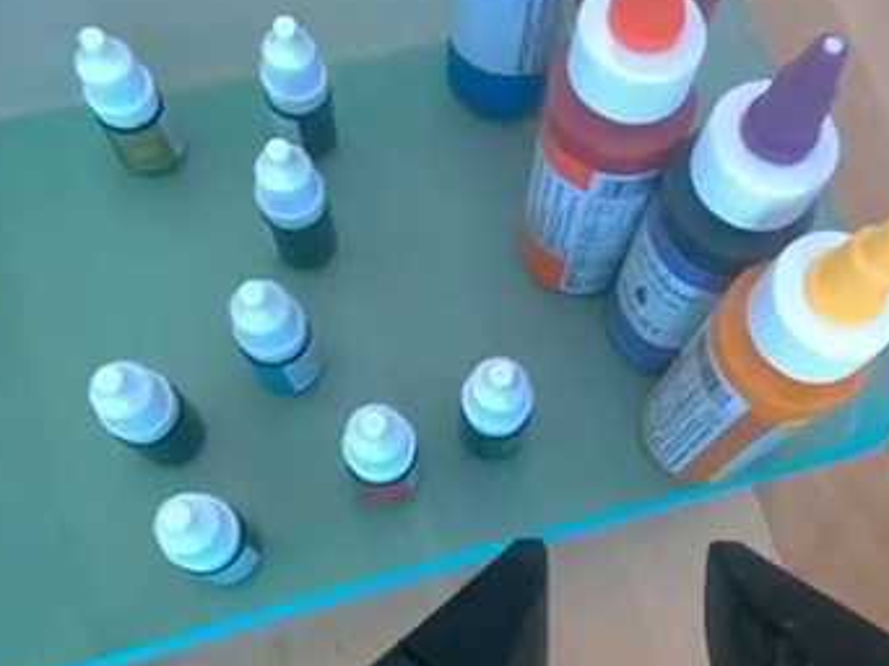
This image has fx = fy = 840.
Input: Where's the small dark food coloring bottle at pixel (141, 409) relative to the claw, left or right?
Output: left
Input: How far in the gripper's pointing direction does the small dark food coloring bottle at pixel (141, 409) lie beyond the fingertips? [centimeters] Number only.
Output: 9.1
